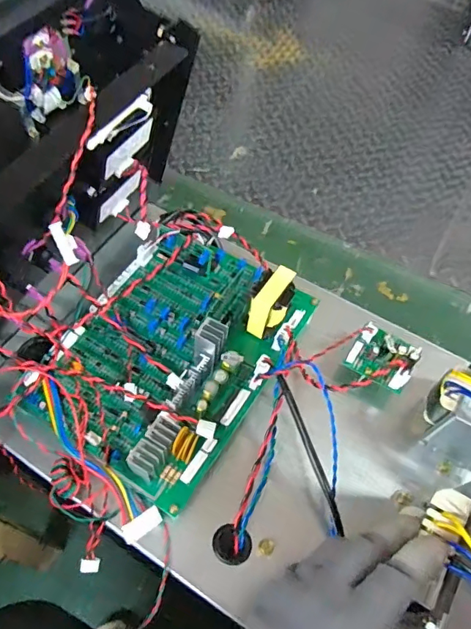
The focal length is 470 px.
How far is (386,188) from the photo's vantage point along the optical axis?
121.4 centimetres

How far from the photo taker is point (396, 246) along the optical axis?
1.088 m

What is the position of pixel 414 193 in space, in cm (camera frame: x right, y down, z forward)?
(41.4, -27.3, 120.5)

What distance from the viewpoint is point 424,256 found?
107.5 centimetres

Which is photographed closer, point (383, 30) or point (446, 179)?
point (446, 179)

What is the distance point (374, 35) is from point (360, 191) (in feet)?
4.040

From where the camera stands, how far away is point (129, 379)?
15.24 inches

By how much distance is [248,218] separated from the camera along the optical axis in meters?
1.122

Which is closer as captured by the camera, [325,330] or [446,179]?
[325,330]

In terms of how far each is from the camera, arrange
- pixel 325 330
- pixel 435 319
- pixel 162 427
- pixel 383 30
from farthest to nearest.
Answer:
pixel 383 30 > pixel 435 319 > pixel 325 330 > pixel 162 427

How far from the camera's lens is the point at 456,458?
1.332 ft

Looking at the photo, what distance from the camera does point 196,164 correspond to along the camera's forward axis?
1.222 meters

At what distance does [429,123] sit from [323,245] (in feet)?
1.835

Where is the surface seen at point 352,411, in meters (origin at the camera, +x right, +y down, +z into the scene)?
(0.107, 0.095, 0.446)

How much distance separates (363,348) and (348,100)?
3.857ft

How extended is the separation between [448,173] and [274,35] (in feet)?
2.325

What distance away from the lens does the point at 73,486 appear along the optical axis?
1.115ft

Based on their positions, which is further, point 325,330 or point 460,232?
point 460,232

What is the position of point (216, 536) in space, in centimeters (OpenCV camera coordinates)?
(-1.6, 17.5, 34.7)

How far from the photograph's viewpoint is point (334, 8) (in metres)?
2.016

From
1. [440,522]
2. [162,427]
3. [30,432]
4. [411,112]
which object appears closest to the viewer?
[440,522]

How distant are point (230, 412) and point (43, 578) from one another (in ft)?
1.564

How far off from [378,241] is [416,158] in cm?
32.0
